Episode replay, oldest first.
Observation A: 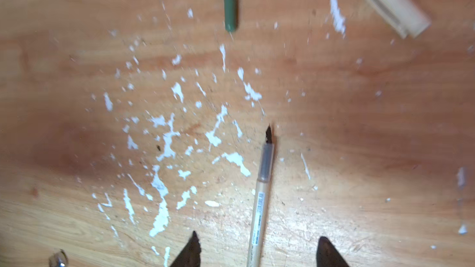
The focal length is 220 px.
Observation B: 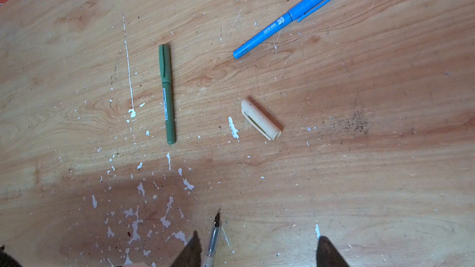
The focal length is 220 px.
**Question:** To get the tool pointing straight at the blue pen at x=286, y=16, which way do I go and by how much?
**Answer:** Right 3.6 centimetres and up 7.8 centimetres.

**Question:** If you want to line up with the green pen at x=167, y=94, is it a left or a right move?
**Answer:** Left.

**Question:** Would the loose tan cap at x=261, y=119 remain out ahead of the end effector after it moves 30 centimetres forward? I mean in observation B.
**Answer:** No.

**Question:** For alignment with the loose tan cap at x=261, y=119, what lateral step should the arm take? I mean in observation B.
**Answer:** Right 0.5 centimetres.

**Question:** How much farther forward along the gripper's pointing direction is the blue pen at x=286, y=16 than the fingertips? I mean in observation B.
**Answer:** 21.4 centimetres.

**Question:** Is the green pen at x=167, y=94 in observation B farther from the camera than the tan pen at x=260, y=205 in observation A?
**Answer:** Yes.

